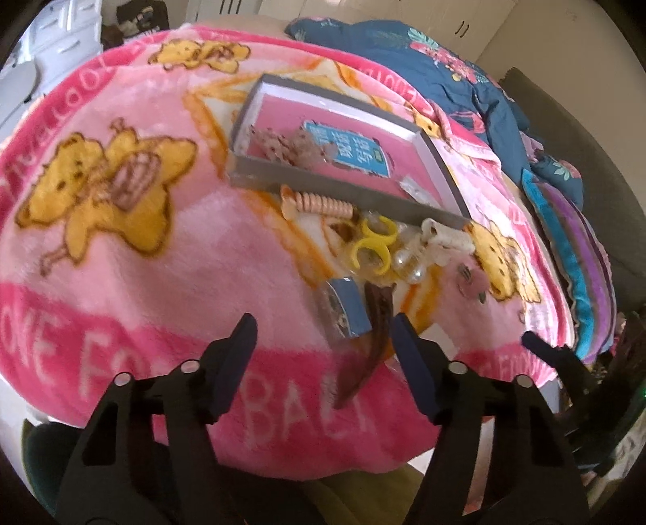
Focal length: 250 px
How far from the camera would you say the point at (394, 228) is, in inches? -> 9.5 in
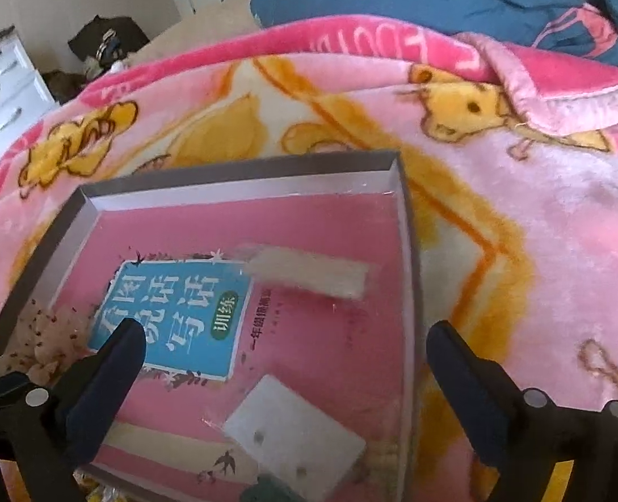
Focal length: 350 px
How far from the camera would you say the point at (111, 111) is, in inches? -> 17.3 in
